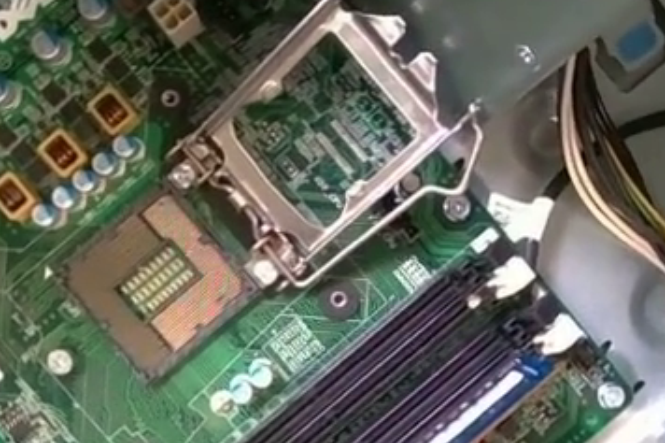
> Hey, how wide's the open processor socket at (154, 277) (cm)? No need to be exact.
About 4 cm.
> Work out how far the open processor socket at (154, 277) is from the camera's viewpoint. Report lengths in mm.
About 212 mm.
